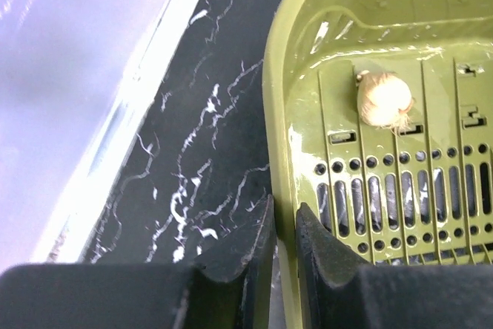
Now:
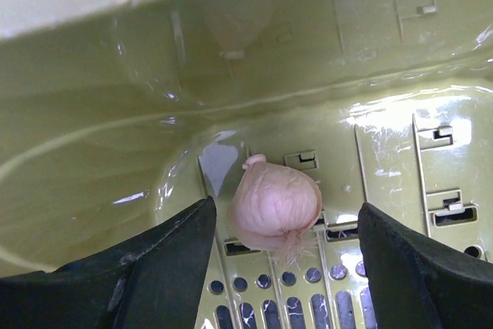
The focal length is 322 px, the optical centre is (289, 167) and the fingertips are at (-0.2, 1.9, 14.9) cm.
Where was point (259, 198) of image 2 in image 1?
[385, 84]
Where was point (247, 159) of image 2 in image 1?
[358, 73]
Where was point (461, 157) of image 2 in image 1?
[479, 86]
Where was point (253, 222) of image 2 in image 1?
[379, 100]
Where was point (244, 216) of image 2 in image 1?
[369, 99]
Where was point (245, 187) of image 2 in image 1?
[371, 80]
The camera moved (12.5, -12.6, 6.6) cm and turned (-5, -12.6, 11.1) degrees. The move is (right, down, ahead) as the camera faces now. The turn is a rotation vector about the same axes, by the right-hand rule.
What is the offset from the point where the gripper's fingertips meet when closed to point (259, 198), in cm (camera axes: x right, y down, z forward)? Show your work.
Same point in image 1: (385, 84)
Lens distortion: small
With the camera's turn undone = (385, 84) rotated by (5, 12.6, -11.1) degrees = (449, 17)
Shift in x = 449 − 259 = 190 px
Pixels from centre = 449 − 289 = 160 px
Depth = (focal length × move right − pixels from centre × move ahead) / shift = (322 × 12.5 − 160 × 6.6) / 190 = (4025 − 1056) / 190 = 2969 / 190 = 15.6 cm
Right of the camera = (x − centre x) × depth / focal length = (259 − 289) × 15.6 / 322 = -1.5 cm
Down from the camera = (y − centre y) × depth / focal length = (198 − 167) × 15.6 / 322 = 1.5 cm
From the fingertips = (right, down, depth) − fingertips = (-1.5, 1.5, 15.6) − (-0.2, 1.9, 14.9) = (-1.3, -0.4, 0.7) cm
Would closing now pinch that exact spot? maybe
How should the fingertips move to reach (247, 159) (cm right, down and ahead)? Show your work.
Same point in image 1: (358, 73)
Lens distortion: small
With the camera's turn undone = (358, 73) rotated by (5, 12.6, -11.1) degrees = (415, 14)
Shift in x = 415 − 247 = 168 px
Pixels from centre = 415 − 289 = 126 px
Depth = (focal length × move right − pixels from centre × move ahead) / shift = (322 × 12.5 − 126 × 6.6) / 168 = (4025 − 831.6) / 168 = 3193.4 / 168 = 19.0 cm
Right of the camera = (x − centre x) × depth / focal length = (247 − 289) × 19.0 / 322 = -2.5 cm
Down from the camera = (y − centre y) × depth / focal length = (159 − 167) × 19.0 / 322 = -0.5 cm
From the fingertips = (right, down, depth) − fingertips = (-2.5, -0.5, 19.0) − (-0.2, 1.9, 14.9) = (-2.3, -2.4, 4.1) cm
Would closing now pinch that exact spot? no
